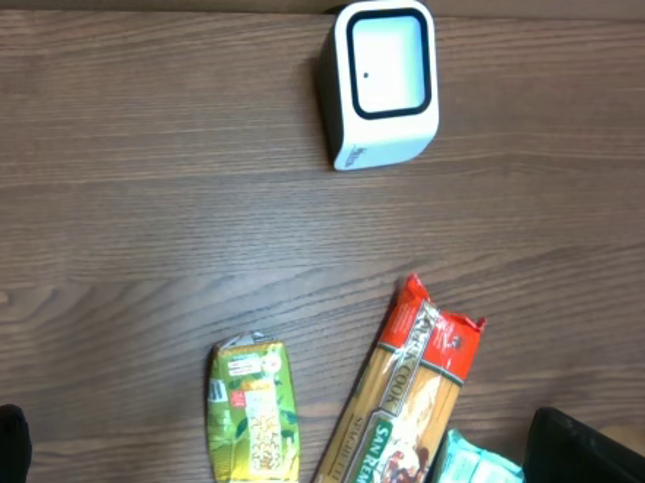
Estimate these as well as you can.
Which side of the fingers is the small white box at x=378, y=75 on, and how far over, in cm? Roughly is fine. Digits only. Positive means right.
9
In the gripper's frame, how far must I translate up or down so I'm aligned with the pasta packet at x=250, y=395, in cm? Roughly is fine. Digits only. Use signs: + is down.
18
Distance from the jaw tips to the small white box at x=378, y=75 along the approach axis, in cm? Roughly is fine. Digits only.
35
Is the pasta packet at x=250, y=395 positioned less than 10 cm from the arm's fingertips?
no
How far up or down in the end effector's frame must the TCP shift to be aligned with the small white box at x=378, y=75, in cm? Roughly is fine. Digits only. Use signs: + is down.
-4
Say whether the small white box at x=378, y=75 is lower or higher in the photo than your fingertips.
higher
